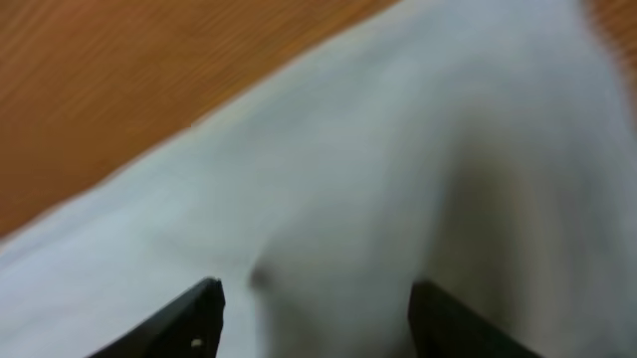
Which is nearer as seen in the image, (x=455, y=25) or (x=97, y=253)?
(x=455, y=25)

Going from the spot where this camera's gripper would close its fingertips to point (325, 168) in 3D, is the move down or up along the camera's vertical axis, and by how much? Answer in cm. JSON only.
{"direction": "up", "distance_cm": 3.8}

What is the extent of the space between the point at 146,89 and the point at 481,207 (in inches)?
5.94

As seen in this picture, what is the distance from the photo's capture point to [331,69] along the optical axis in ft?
0.41

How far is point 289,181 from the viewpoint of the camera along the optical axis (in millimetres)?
127

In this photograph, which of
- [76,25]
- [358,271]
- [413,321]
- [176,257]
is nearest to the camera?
[413,321]

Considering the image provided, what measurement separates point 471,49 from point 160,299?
6.34 inches

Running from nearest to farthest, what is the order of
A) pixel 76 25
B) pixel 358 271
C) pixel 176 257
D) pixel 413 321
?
pixel 413 321 < pixel 358 271 < pixel 176 257 < pixel 76 25

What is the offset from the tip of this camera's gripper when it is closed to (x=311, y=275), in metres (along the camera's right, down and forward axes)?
(-0.002, 0.002, 0.027)

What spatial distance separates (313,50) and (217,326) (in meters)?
0.10

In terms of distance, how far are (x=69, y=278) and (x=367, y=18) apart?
0.19m

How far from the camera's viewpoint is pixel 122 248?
0.15 m

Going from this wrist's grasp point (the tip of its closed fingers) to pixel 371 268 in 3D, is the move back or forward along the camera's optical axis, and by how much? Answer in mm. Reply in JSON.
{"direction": "forward", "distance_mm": 20}

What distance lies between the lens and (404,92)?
0.375 ft

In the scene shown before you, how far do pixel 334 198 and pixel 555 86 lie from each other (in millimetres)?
80

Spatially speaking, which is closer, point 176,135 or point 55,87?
point 176,135

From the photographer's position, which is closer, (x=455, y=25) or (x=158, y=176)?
(x=455, y=25)

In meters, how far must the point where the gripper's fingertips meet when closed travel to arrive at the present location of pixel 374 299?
0.03

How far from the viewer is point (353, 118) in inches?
4.73

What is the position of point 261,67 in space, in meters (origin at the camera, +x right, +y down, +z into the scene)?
(-0.022, -0.046, 0.133)

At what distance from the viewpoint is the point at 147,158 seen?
150 mm

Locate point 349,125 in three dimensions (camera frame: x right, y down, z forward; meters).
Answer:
(0.013, -0.019, 0.120)

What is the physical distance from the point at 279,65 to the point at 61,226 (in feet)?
0.47

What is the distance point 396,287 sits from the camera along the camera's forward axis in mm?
112

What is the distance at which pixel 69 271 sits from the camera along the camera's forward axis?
164 millimetres

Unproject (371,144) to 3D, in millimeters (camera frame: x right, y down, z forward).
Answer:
(20, -12, 117)

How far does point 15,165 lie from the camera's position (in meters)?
0.18
